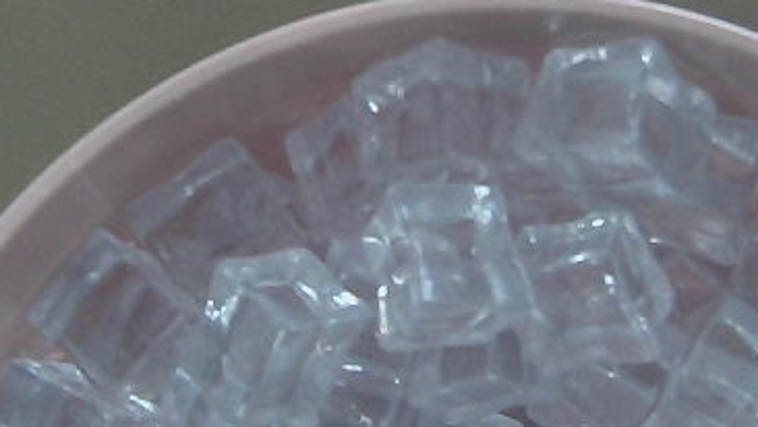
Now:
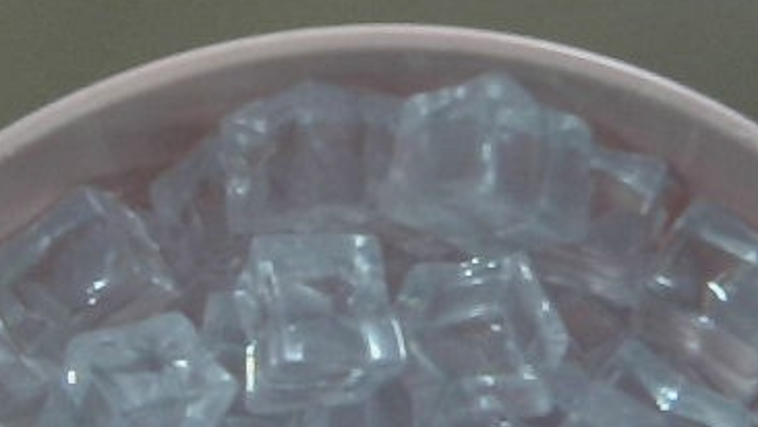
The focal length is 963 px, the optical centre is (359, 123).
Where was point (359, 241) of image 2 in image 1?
[484, 192]
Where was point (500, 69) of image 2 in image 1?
[618, 31]
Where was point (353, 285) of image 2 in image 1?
[481, 232]
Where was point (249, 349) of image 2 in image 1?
[381, 291]
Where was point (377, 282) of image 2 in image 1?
[503, 231]
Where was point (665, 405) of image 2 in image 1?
out of view
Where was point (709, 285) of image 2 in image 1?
out of view
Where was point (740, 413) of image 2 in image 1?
out of view
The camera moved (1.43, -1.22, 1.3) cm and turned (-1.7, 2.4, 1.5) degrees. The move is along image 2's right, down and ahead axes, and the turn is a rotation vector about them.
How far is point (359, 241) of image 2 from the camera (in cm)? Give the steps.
Match in image 1: (484, 192)
Lens distortion: small
Without the rotation = (484, 192) rotated by (1.7, -2.4, -1.5) degrees = (444, 160)
Shift in x = 444 - 359 = 85 px
Pixels from centre = 444 - 359 = 85 px
Depth = (focal length * move right - pixels from centre * move ahead) / shift = (963 * 1.43 - 85 * 1.3) / 85 = (1377.09 - 110.5) / 85 = 1266.59 / 85 = 14.9 cm
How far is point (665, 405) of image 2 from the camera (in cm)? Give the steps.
Match in image 1: out of view, so can't triangulate
Estimated depth ≈ 16.2 cm
